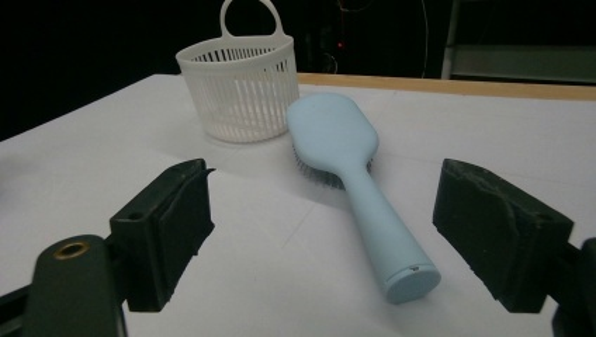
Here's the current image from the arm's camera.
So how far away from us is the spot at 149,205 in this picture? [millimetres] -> About 69 mm.
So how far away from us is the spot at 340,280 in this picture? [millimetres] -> About 187 mm.
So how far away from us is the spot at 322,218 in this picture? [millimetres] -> About 231 mm.
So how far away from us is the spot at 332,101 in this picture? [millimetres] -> About 293 mm.
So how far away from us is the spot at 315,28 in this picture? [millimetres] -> About 1730 mm.
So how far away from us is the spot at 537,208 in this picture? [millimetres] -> About 69 mm.
